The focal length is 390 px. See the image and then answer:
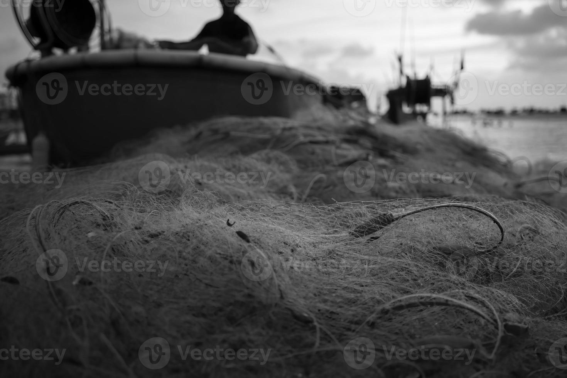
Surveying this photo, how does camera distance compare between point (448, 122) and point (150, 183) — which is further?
point (448, 122)

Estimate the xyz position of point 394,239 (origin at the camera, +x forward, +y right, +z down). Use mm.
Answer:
(1668, 472, 215)

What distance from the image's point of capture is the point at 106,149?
14.2ft

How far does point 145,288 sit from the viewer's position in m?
1.26

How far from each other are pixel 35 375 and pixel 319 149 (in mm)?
2785

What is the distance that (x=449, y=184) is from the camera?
294 centimetres

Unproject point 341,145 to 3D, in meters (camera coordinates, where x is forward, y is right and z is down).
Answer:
(3.64, 0.53, -0.41)

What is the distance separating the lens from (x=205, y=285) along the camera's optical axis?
1280mm

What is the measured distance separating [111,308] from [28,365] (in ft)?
0.76

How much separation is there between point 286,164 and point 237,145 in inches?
20.7

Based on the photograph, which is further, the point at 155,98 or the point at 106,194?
the point at 155,98

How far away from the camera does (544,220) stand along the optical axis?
1.86 m

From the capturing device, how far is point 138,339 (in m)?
1.11

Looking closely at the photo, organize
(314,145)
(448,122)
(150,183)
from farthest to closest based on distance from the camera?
1. (448,122)
2. (314,145)
3. (150,183)

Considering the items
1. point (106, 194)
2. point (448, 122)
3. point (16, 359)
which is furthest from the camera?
point (448, 122)

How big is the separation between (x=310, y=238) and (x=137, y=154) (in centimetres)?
238

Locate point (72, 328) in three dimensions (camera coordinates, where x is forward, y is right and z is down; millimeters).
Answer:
(1065, -573, 378)

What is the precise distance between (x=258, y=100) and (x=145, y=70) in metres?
1.39

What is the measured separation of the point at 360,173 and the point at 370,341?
74.8 inches

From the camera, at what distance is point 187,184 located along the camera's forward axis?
2.26m

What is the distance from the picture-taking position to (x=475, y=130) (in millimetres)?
8758

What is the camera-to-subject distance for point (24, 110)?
517cm

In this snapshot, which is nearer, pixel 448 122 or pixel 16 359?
pixel 16 359
